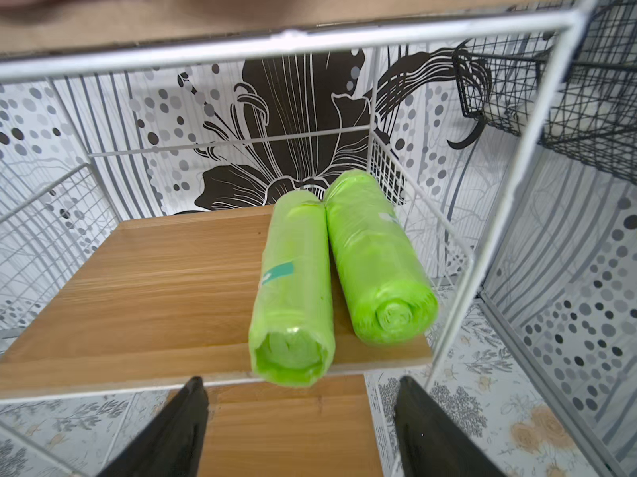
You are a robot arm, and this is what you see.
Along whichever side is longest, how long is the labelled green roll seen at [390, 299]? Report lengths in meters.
0.135
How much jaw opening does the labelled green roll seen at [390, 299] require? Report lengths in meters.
0.046
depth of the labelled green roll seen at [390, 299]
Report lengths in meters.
0.142
